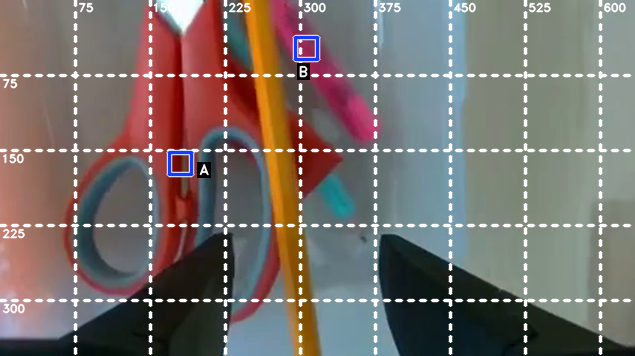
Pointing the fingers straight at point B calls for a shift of 0 inches left and 2 inches up.
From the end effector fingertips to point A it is 2 inches.
